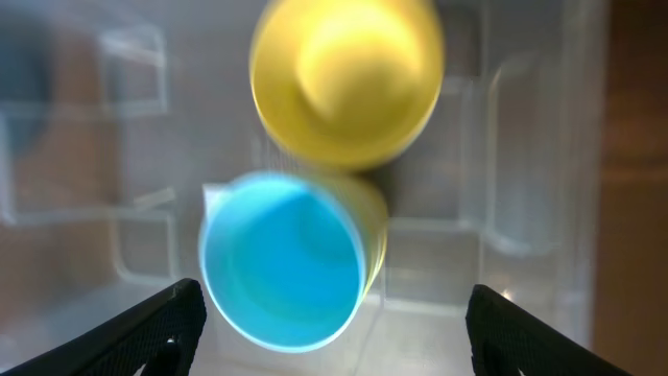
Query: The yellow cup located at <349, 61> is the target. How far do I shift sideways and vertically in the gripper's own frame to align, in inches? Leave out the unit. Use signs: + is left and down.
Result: (-0.5, -2.1)
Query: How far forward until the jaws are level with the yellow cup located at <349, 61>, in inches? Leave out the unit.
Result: 7.4
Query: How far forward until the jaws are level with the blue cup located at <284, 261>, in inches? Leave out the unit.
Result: 3.6
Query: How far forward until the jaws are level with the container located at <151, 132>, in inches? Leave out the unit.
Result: 9.8
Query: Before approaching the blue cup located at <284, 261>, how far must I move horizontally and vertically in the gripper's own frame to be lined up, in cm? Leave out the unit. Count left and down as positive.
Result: (2.8, 5.2)
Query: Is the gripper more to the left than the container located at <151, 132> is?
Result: No.
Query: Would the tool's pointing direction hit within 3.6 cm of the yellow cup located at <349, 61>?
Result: No.
